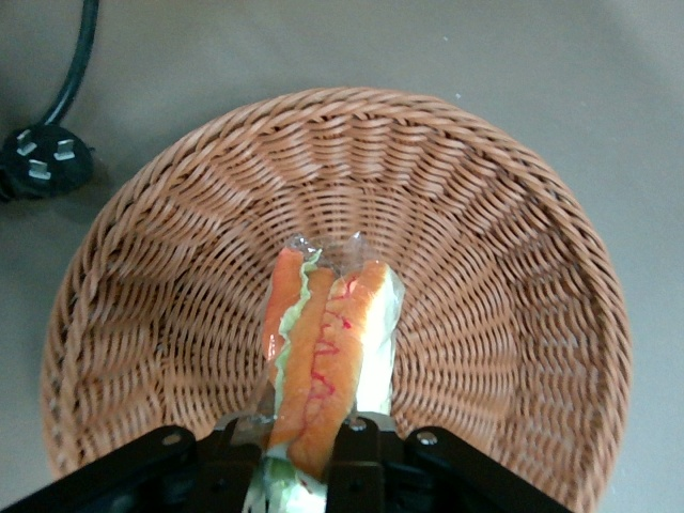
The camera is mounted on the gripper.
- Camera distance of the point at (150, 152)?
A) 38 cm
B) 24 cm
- B
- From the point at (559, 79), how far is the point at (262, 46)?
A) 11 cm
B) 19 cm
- B
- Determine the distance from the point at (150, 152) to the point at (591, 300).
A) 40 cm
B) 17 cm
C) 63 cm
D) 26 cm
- D
